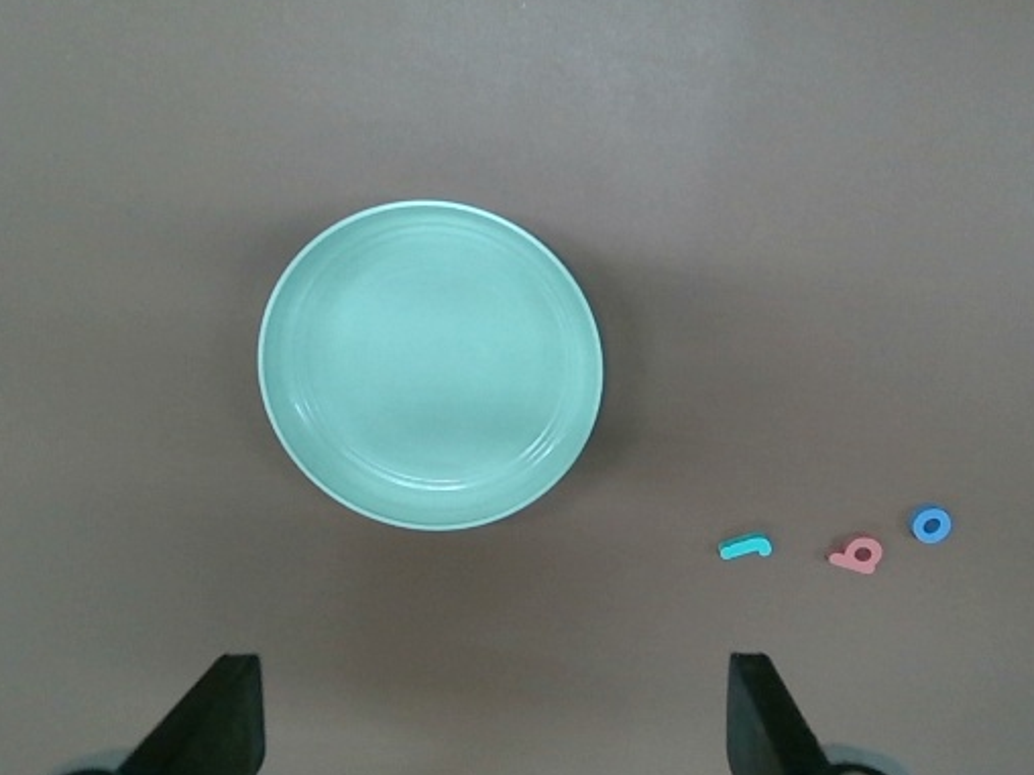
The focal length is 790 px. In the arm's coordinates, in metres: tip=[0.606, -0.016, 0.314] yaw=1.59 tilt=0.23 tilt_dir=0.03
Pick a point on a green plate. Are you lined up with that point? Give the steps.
Green plate: at (430, 365)
Where the gripper would land: (527, 311)
Offset right in the picture ≈ -0.059 m
Offset up in the picture ≈ -0.031 m
Picture right, in the arm's axes = (cos(yaw), sin(yaw)) = (cos(1.59), sin(1.59)) = (-0.019, 1.000)
Picture up, in the arm's axes = (-sin(yaw), cos(yaw)) = (-1.000, -0.019)
Move = offset right × picture right + offset up × picture up = -0.059 × (-0.019, 1.000) + (-0.031) × (-1.000, -0.019) = (0.032, -0.058) m
New position = tip + move = (0.606, -0.016) + (0.032, -0.058) = (0.638, -0.074) m
Length of the move = √(0.032² + (-0.058)²) = 0.066 m
Lined up (within 0.02 m)? 0.066 ≥ 0.02, so no
